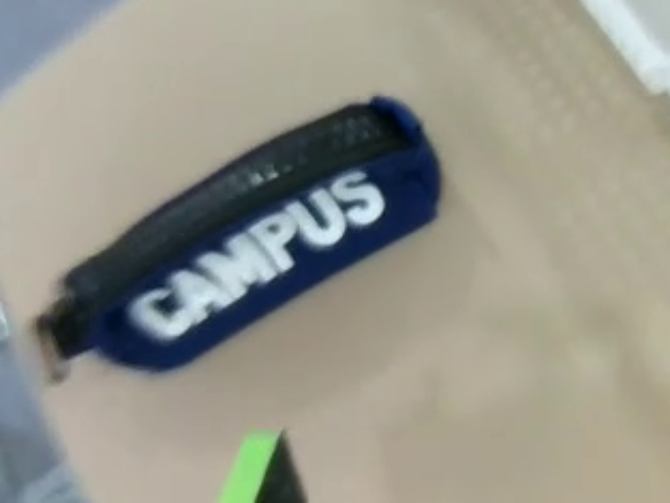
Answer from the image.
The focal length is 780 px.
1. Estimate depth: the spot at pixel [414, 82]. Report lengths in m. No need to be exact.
0.44m.
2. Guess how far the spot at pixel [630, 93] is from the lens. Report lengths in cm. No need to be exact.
40cm.
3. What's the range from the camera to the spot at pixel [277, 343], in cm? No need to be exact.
44cm.
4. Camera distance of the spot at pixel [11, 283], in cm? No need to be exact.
51cm.
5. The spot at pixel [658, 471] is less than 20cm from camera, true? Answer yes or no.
No.
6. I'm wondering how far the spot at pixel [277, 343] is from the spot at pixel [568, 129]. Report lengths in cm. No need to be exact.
20cm.
